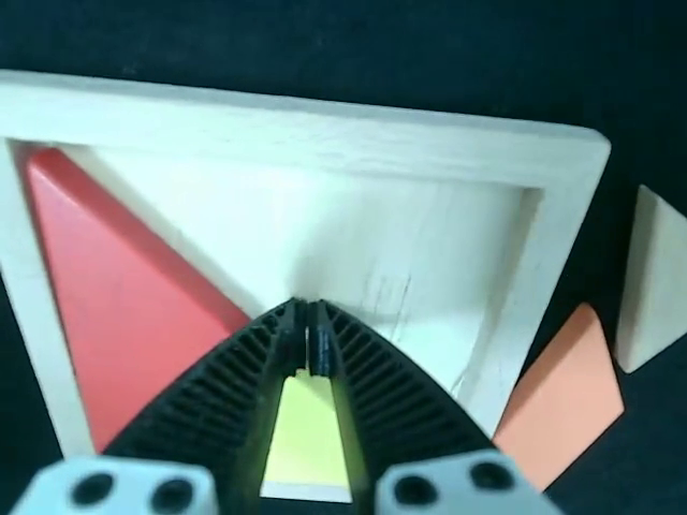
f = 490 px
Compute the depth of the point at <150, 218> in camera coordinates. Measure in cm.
10.6

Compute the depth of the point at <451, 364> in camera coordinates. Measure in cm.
13.0

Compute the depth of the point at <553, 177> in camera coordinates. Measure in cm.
9.8

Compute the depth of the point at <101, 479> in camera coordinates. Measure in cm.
7.5

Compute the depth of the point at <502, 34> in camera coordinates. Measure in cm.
8.6

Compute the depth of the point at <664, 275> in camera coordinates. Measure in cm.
10.8

